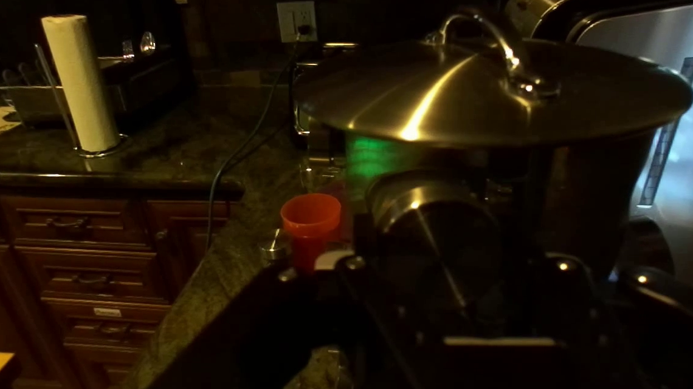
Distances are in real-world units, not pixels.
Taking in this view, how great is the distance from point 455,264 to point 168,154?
972 millimetres

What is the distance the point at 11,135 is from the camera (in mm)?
1159

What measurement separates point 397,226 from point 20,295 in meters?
1.360

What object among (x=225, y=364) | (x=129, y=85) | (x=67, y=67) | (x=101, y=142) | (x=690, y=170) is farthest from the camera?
(x=129, y=85)

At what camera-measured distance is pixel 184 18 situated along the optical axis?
137.8 centimetres

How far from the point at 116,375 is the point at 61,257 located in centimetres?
43.6

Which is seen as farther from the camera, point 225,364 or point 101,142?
point 101,142

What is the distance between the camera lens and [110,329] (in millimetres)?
1196

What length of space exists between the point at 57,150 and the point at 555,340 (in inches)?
47.85

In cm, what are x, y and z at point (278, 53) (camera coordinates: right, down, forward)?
(-21.3, -44.2, 139.2)

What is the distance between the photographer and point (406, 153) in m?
0.166

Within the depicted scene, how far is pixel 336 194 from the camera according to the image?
77.8cm

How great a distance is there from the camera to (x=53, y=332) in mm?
1231

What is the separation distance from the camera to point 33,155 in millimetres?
1039

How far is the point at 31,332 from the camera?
1243 mm

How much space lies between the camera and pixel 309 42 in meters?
1.358

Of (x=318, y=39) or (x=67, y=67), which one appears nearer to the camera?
(x=67, y=67)

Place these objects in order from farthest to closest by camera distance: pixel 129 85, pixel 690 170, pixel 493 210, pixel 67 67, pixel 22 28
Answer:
pixel 22 28, pixel 129 85, pixel 67 67, pixel 690 170, pixel 493 210

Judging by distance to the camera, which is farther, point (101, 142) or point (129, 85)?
point (129, 85)

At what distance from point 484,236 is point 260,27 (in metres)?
1.354

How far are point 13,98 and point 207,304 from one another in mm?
948

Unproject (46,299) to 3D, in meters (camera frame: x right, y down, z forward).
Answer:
(-0.777, 0.273, 1.165)

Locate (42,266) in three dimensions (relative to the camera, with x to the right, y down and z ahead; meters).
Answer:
(-0.745, 0.176, 1.104)
